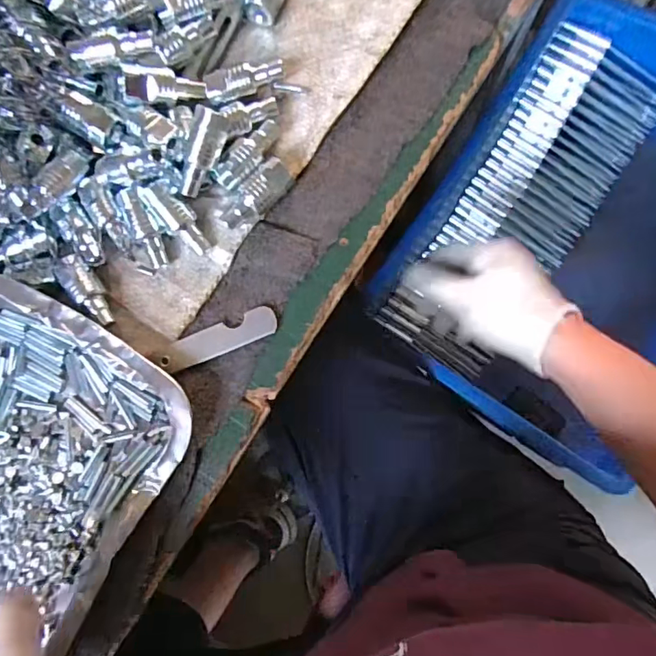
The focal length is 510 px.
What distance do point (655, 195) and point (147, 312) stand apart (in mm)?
564

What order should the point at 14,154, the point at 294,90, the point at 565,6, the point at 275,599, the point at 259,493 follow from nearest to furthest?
1. the point at 14,154
2. the point at 294,90
3. the point at 565,6
4. the point at 275,599
5. the point at 259,493

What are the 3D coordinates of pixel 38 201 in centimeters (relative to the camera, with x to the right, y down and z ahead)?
(-18.0, -7.8, 31.0)

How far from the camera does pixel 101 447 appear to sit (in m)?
0.316

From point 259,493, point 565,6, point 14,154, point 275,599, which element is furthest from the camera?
point 259,493

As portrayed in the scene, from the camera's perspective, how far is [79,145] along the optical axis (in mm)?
335

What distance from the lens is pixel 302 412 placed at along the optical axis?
1.653ft

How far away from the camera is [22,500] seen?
0.316 meters

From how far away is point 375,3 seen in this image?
347mm

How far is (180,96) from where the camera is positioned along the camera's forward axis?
1.056ft

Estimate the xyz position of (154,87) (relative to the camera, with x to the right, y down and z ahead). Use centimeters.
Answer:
(-10.5, -14.5, 30.9)

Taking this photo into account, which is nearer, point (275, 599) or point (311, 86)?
point (311, 86)

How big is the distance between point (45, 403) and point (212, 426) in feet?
0.372

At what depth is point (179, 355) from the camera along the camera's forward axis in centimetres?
32.4

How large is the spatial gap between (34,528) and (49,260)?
17.5 centimetres

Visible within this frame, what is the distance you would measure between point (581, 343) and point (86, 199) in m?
0.341

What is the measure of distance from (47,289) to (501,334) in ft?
1.017

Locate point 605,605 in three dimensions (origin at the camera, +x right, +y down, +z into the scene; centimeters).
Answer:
(16.9, 17.0, 30.9)

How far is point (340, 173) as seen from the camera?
338mm

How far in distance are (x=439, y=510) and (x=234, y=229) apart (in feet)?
0.928

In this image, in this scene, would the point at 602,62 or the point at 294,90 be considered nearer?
the point at 294,90

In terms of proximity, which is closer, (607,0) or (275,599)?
(607,0)

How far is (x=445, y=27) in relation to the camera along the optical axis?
34.2 centimetres
